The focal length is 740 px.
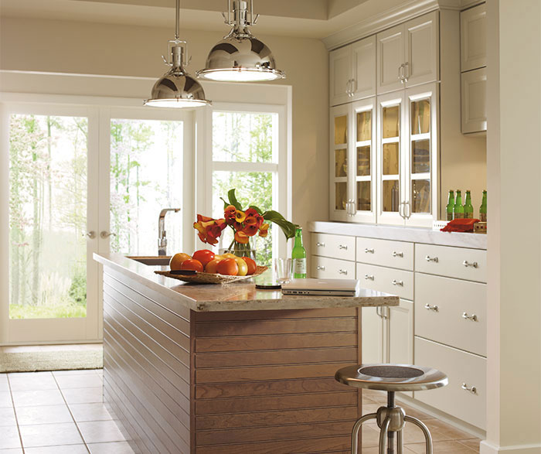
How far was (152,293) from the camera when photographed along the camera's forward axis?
3102 millimetres

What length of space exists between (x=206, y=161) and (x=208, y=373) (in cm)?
380

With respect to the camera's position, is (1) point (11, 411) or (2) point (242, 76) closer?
(2) point (242, 76)

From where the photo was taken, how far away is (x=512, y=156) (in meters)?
3.35

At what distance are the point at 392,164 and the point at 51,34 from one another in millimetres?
2638

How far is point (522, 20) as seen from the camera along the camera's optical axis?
3359 millimetres

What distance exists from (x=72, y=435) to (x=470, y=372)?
209 cm

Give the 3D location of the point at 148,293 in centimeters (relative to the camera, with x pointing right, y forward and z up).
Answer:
(-52, 317, -29)

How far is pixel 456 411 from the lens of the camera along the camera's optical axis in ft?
12.8

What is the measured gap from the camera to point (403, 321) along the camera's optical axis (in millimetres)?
4445

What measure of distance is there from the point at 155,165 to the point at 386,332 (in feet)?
8.77

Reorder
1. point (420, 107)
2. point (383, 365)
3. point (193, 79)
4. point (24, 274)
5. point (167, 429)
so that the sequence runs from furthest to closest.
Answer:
point (24, 274), point (420, 107), point (193, 79), point (167, 429), point (383, 365)

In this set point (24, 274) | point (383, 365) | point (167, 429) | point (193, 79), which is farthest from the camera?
point (24, 274)

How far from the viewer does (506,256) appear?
11.0 feet

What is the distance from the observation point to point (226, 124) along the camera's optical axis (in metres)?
6.21

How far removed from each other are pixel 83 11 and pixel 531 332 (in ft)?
11.9

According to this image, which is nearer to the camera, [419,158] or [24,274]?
[419,158]

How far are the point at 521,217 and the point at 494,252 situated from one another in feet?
0.66

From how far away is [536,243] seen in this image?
11.1 ft

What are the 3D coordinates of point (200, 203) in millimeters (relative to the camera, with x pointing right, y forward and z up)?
(-589, 6195, 202)

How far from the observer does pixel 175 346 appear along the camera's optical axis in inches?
107

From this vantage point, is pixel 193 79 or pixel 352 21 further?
pixel 352 21

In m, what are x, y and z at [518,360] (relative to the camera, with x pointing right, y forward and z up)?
(1.14, 3.38, -0.61)
